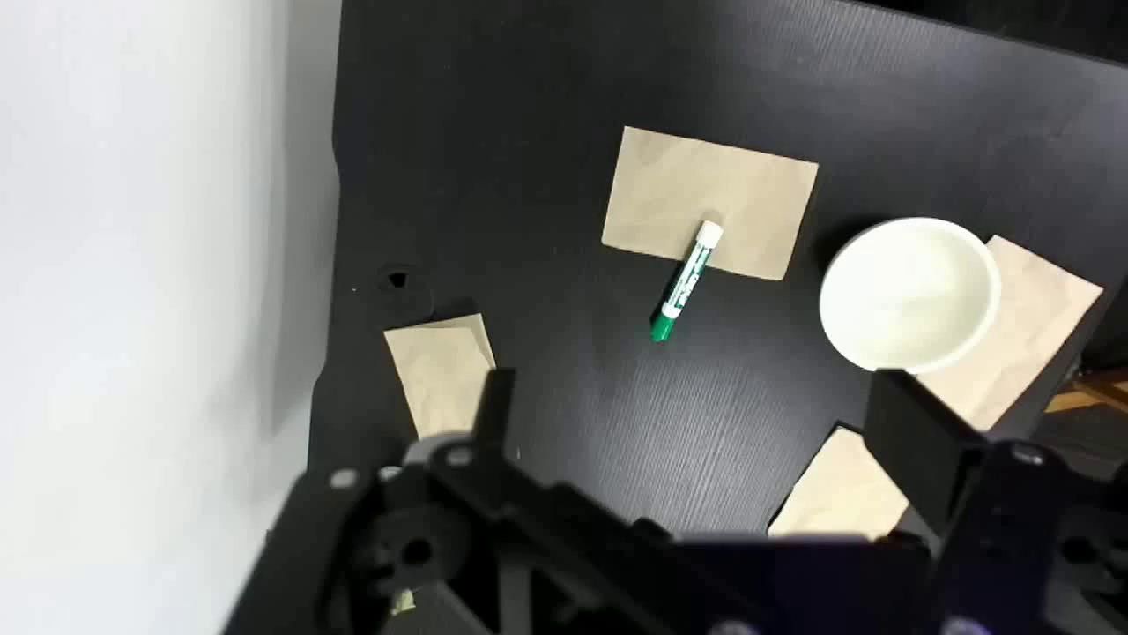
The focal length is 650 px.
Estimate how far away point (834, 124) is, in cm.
52.4
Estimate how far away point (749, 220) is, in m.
0.56
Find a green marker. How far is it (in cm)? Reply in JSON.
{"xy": [710, 230], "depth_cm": 55.8}
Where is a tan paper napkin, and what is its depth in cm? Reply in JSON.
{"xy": [441, 349], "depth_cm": 64.8}
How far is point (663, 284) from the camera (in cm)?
59.5
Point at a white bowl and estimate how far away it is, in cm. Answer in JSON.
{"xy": [910, 283], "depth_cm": 55.8}
